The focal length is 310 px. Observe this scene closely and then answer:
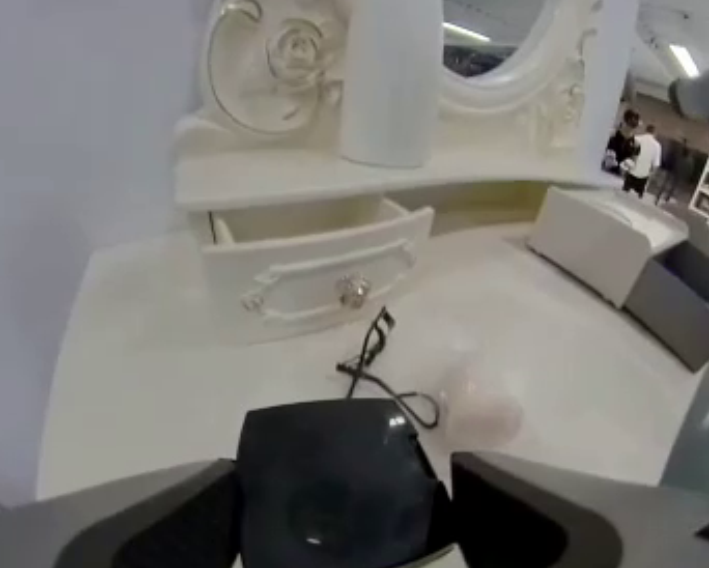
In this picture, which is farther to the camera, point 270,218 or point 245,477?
point 270,218

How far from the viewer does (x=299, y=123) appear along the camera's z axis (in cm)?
30.7

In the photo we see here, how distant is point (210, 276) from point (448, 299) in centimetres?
19.7

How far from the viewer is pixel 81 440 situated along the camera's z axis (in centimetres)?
12.8

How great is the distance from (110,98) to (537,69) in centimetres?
57.9

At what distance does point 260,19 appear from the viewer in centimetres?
23.7

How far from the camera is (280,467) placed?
0.10 m

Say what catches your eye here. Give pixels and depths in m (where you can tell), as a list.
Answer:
- thin black cord [361,372]
- black square compact [322,508]: 0.092 m
- pale pink puff [494,399]: 0.149 m
- small drawer [318,270]: 0.194 m

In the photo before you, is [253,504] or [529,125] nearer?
[253,504]

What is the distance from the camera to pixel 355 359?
202 mm

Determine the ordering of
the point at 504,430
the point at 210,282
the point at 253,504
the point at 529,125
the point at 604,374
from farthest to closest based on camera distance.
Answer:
the point at 529,125 → the point at 604,374 → the point at 210,282 → the point at 504,430 → the point at 253,504

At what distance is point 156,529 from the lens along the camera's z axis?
0.05 m

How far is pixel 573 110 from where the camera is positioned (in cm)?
49.7

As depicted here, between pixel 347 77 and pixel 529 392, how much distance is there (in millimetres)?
295

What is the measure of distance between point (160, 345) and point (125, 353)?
2.7 centimetres

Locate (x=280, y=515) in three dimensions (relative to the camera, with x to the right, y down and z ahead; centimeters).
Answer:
(-2.5, 8.0, 9.0)

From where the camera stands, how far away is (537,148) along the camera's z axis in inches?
20.18

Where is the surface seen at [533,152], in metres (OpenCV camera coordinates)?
(0.325, -0.241, 0.513)
